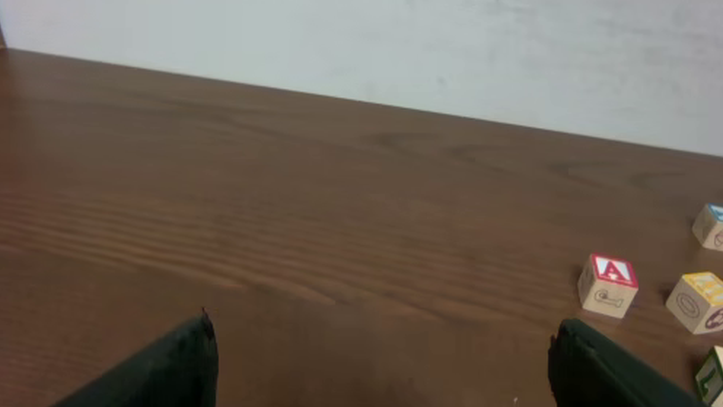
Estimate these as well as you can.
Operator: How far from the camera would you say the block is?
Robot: Around 0.325 metres.
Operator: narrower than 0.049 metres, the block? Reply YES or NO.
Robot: YES.
